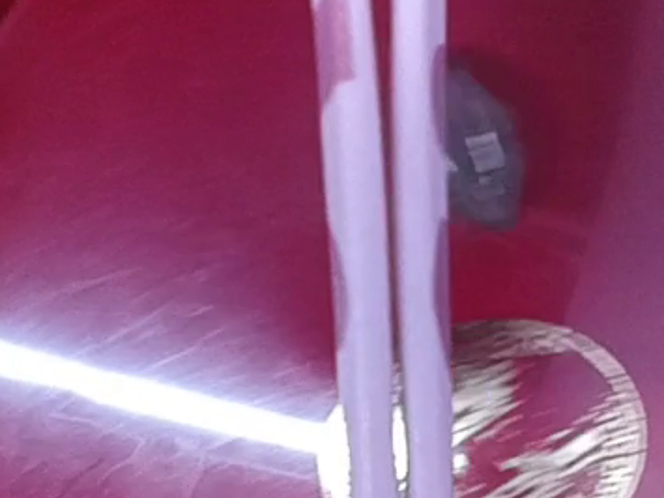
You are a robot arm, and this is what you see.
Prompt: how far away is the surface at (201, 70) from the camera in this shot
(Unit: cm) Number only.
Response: 11.5

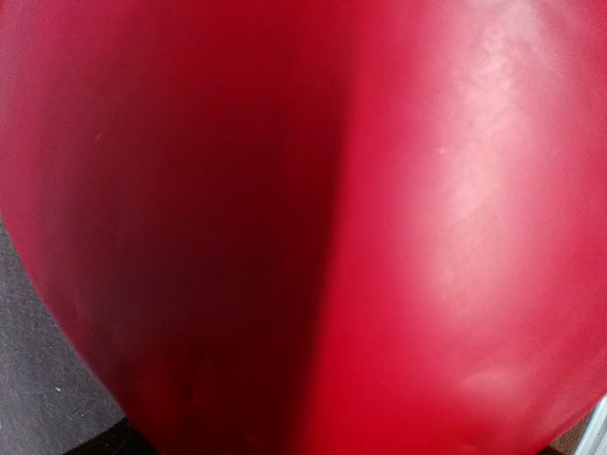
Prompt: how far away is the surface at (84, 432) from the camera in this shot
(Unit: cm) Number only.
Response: 13.2

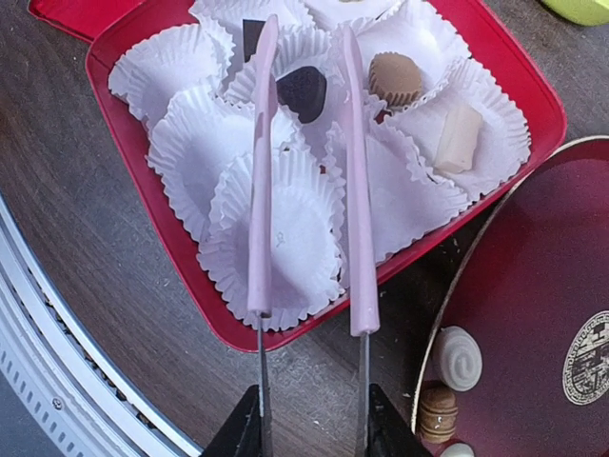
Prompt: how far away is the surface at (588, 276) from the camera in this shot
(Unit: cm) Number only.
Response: 15.6

